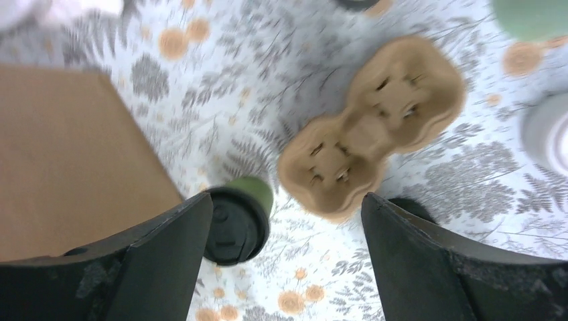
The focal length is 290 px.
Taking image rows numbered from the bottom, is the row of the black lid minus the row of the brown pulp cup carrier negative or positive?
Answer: negative
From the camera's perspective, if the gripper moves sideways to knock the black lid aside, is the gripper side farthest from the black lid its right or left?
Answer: right
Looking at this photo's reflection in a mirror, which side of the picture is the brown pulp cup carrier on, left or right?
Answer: left
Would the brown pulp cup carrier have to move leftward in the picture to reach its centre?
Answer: yes
